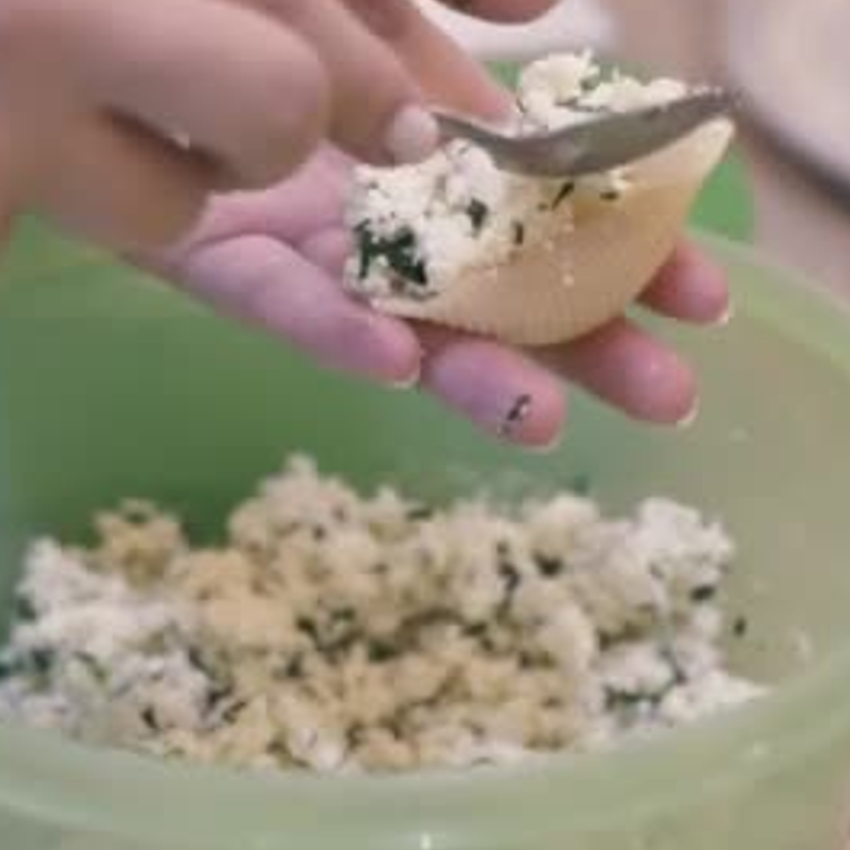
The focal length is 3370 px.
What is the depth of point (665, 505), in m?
0.70
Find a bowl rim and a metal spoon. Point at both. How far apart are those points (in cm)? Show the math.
Bowl rim: pixel (354, 800), depth: about 53.5 cm
Metal spoon: pixel (591, 136), depth: about 59.5 cm
Gap in the image plane: about 11.6 cm
Depth gap = 59.5 - 53.5 = 6.0 cm
Distance = sqrt(gap in the image plane^2 + depth gap^2) = sqrt(11.6^2 + 6.0^2) = 13.1 cm
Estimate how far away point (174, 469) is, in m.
0.72
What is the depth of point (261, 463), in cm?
72.2
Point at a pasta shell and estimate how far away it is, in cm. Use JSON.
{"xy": [582, 258], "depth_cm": 62.4}
